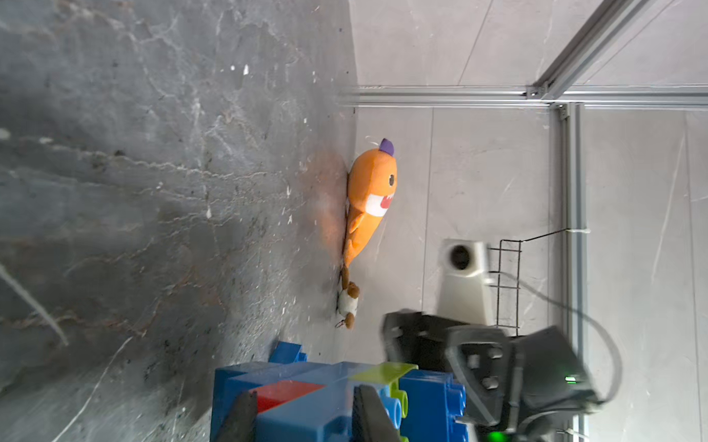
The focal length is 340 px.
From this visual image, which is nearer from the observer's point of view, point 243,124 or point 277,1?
point 243,124

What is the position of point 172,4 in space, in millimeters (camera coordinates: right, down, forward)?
(-64, -71, 112)

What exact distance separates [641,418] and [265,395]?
915mm

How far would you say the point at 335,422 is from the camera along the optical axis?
3.10 inches

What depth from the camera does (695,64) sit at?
2.389 ft

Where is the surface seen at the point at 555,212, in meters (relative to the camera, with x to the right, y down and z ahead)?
(0.416, -0.017, 0.801)

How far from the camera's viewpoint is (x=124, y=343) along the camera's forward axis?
0.100 m

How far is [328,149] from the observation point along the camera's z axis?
1.464 ft

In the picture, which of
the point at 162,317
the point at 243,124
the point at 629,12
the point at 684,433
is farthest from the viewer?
the point at 684,433

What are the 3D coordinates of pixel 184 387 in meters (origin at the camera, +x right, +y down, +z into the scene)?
(-0.073, 0.067, 0.138)

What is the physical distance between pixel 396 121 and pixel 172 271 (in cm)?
79.3

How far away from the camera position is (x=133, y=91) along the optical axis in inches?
3.79

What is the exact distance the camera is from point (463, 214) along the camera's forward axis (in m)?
0.819

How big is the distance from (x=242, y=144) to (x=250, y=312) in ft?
0.322

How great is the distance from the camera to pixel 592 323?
2.479 feet

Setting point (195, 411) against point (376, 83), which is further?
point (376, 83)

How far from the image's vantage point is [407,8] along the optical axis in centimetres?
58.8

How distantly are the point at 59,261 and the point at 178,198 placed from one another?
2.04 inches

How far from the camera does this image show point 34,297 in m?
0.070

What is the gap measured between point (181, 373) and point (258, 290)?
8.7 centimetres

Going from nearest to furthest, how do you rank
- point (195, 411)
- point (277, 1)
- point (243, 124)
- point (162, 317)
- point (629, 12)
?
point (162, 317) < point (195, 411) < point (243, 124) < point (277, 1) < point (629, 12)

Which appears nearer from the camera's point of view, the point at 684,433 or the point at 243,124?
the point at 243,124

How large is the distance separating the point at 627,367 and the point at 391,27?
75.9 centimetres
